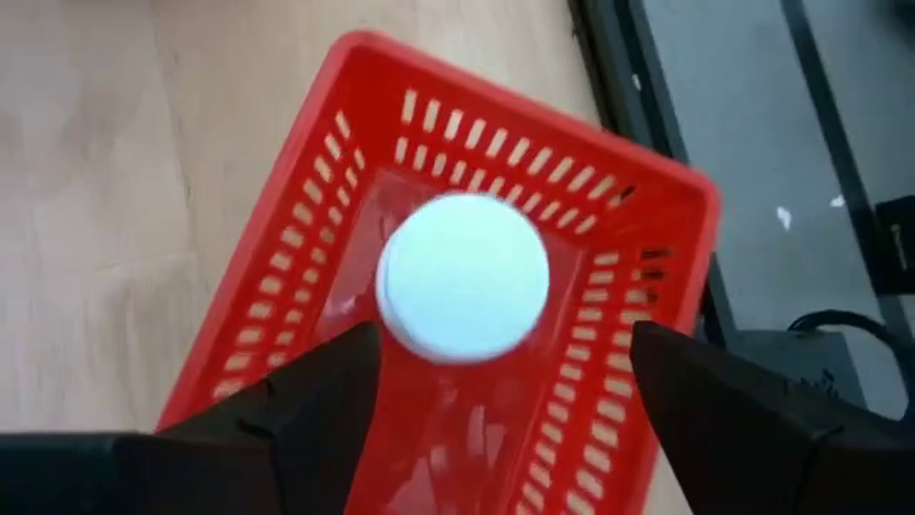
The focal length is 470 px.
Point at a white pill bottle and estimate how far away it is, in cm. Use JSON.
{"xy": [463, 279], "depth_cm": 9.5}
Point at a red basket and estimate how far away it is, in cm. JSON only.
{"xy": [628, 200], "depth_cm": 14.0}
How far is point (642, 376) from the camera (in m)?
0.102
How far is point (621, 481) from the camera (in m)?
0.115
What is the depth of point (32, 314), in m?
0.146
